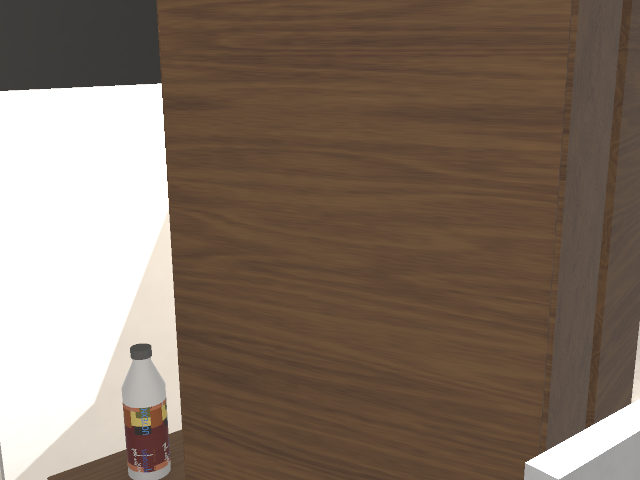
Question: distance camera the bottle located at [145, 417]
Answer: ~108.3 cm.

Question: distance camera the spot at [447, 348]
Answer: ~71.6 cm.

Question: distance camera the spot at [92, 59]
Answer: ~378.6 cm.

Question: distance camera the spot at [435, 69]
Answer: ~66.1 cm.

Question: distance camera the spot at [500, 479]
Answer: ~72.1 cm.

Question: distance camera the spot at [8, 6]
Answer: ~330.3 cm.

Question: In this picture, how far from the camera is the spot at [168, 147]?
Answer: ~82.3 cm.

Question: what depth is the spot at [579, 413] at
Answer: ~85.8 cm.

